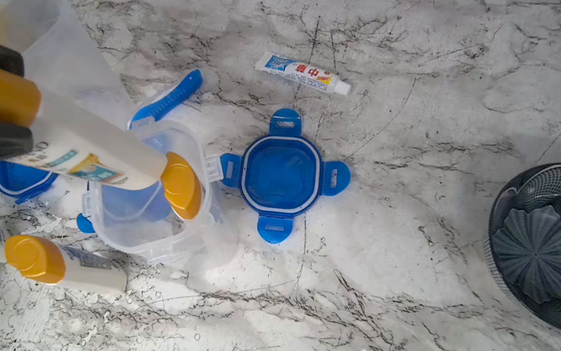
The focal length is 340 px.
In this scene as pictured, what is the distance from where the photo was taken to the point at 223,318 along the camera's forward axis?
0.996ft

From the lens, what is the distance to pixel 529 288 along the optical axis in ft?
0.953

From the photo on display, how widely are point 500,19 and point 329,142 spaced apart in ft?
0.739

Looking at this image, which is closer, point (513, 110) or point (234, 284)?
point (234, 284)

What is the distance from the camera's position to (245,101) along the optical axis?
0.394m

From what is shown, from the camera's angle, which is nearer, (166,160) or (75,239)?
(166,160)

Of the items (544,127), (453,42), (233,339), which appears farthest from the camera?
(453,42)

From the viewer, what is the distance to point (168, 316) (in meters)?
0.304

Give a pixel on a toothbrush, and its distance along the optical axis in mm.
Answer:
(174, 93), 381 mm

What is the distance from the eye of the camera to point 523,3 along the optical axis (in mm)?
412

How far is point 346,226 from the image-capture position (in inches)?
13.18

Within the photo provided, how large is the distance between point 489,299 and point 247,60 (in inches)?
13.12

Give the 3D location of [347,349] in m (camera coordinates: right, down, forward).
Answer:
(0.057, 0.142, 0.293)

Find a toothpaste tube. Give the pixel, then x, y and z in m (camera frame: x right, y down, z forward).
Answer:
(303, 73), at (0.022, -0.102, 0.384)

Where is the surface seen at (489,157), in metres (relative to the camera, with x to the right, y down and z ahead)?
(0.200, -0.014, 0.357)

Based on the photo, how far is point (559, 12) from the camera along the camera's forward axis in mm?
405

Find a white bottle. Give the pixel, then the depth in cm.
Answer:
[94, 146], 13.7 cm

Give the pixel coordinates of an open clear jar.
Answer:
(144, 247)

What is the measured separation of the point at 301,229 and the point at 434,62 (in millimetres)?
227

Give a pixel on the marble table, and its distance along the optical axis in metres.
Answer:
(399, 331), 0.298 metres

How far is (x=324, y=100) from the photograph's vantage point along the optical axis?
1.284 feet

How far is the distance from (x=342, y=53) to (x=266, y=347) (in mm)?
307
